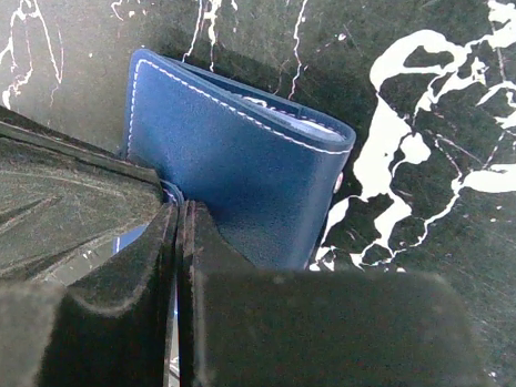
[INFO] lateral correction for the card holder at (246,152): Right.
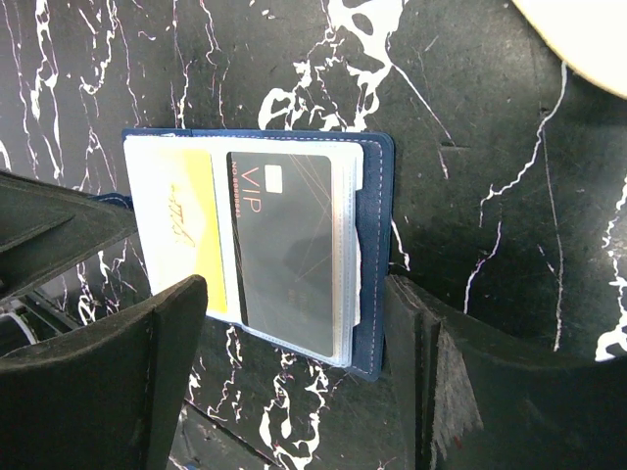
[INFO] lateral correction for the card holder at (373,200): Right.
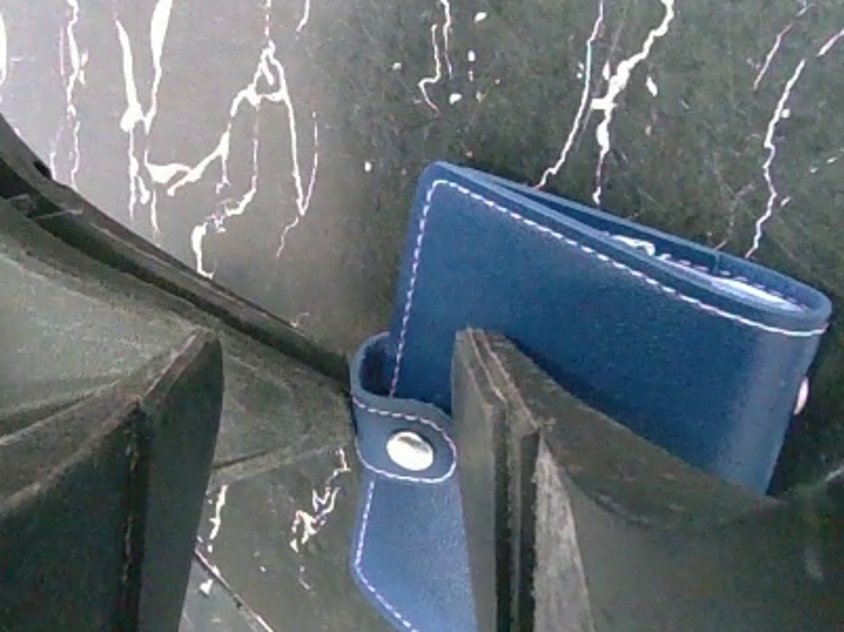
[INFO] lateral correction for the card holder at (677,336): Right.
